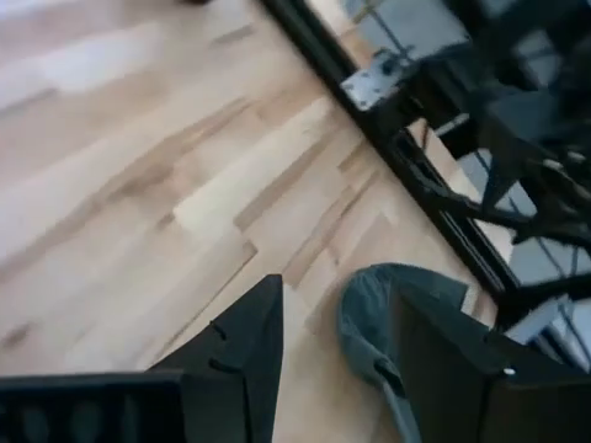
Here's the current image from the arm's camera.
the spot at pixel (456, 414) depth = 6.9 cm
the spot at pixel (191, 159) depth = 41.0 cm
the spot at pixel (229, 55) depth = 49.4 cm
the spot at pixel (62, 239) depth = 31.4 cm
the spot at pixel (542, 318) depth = 60.0 cm
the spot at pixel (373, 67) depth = 63.5 cm
